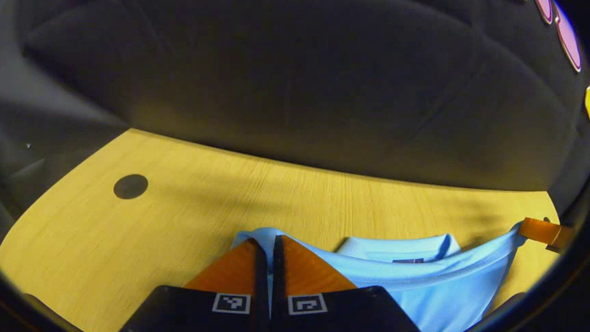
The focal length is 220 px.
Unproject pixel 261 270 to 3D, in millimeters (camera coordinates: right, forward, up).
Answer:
(-15, 100, -62)

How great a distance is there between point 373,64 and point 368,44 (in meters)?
0.020

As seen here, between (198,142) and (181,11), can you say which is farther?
(198,142)

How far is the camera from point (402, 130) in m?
0.213

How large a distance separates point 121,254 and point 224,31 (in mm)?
265

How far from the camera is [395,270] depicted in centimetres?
17.9

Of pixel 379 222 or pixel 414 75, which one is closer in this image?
pixel 414 75

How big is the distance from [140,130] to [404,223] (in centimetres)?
45.5

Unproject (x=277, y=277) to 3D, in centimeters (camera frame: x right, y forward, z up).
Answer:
(-0.7, 9.5, -6.4)

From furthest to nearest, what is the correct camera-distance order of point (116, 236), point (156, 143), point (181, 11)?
1. point (156, 143)
2. point (116, 236)
3. point (181, 11)

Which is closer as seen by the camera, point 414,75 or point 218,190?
point 414,75

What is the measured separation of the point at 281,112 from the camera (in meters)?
0.219

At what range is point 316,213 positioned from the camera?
0.824 feet

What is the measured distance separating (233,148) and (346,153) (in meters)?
0.156

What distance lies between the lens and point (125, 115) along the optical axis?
0.272m

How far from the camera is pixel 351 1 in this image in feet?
0.361

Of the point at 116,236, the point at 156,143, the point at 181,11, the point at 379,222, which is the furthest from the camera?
the point at 156,143

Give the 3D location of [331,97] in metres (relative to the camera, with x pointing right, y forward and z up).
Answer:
(0.035, 0.192, 0.072)

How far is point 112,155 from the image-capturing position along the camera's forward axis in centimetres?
25.9

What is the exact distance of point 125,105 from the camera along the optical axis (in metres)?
0.244

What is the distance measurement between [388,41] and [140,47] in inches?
9.49

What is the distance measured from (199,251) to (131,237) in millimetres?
78

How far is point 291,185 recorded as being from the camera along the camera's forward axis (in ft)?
0.920
